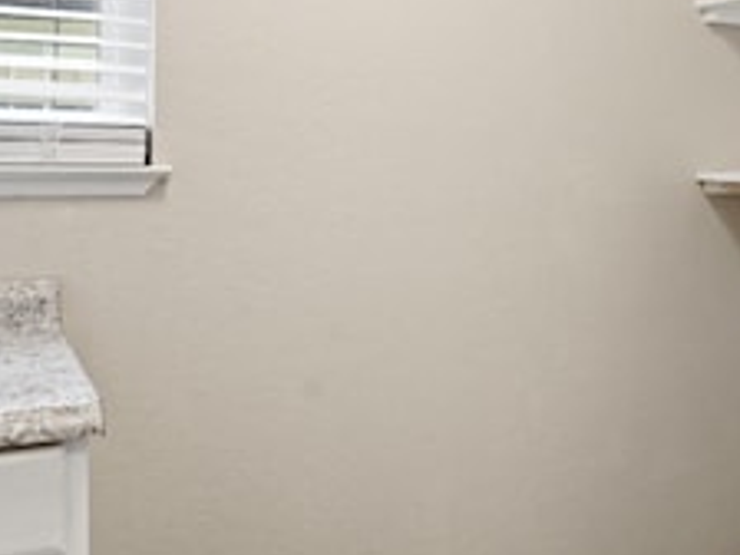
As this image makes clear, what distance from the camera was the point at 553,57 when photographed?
2103mm

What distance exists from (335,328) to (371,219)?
0.23 m

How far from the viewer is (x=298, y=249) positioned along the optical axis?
1952 millimetres

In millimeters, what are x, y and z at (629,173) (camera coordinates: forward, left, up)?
(2202, -623, 248)

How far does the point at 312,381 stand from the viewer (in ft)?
6.54

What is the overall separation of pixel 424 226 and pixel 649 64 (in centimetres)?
70

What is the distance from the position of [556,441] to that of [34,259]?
45.4 inches

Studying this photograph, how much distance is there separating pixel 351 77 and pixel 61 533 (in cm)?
102

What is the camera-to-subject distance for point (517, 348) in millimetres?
2151

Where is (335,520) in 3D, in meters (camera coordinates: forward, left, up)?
(2.04, 0.05, -0.48)

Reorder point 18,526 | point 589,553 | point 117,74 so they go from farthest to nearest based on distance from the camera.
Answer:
point 589,553, point 117,74, point 18,526

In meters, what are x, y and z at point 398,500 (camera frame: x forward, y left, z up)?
(2.09, -0.08, -0.46)

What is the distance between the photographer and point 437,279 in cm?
206

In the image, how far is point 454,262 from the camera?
81.6 inches

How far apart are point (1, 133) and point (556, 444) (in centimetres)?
130

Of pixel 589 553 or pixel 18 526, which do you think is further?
pixel 589 553

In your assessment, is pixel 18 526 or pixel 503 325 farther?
pixel 503 325

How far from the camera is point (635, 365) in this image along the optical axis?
7.45 ft

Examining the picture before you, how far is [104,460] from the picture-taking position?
6.17ft

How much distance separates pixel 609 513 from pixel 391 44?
1.22 metres

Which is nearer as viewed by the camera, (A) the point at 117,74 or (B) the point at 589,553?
(A) the point at 117,74

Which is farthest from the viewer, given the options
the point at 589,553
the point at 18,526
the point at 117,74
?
the point at 589,553

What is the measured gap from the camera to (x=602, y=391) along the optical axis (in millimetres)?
2243
